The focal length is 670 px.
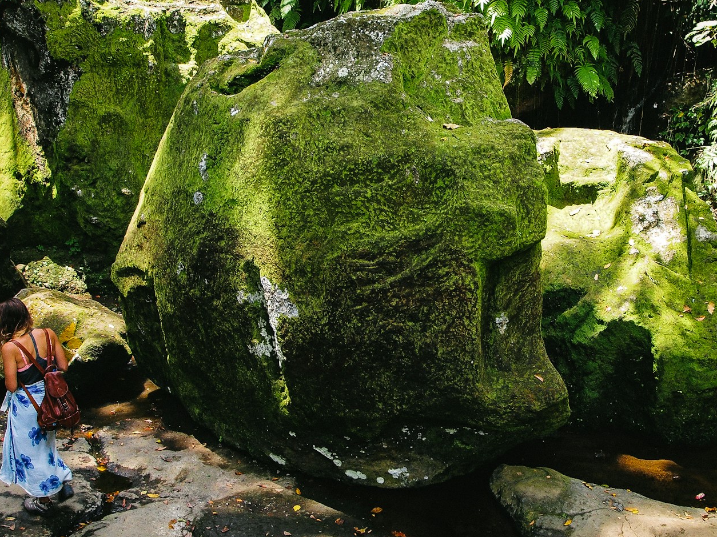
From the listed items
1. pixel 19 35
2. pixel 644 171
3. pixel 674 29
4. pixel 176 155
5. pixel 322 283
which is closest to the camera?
pixel 322 283

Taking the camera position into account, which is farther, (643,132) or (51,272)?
(643,132)

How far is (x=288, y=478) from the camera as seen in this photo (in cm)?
416

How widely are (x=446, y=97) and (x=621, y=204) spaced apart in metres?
2.14

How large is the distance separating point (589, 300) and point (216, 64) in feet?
10.5

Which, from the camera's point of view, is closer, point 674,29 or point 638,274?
point 638,274

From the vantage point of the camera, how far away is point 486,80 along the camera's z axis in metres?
4.38

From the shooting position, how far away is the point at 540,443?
4.76 meters

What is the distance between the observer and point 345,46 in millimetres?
4147

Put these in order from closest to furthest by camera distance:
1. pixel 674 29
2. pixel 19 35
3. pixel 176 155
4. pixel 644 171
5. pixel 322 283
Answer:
1. pixel 322 283
2. pixel 176 155
3. pixel 644 171
4. pixel 19 35
5. pixel 674 29

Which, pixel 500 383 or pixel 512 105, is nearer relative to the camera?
pixel 500 383

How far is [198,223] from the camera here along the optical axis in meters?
4.16

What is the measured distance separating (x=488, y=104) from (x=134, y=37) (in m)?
4.00

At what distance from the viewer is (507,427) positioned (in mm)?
3799

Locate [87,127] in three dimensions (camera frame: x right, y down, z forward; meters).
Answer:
(-2.55, -1.35, 6.52)

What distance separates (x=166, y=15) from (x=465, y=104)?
12.9ft

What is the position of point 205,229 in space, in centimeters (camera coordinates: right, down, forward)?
(-91, -24, 410)

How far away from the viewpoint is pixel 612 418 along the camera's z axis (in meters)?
4.94

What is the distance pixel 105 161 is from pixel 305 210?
11.9ft

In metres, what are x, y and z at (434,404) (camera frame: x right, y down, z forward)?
(0.43, 0.75, 3.74)

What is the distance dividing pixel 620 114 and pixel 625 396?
5962 mm

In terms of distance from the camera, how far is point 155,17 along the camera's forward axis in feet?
22.0

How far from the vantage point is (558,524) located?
12.1ft
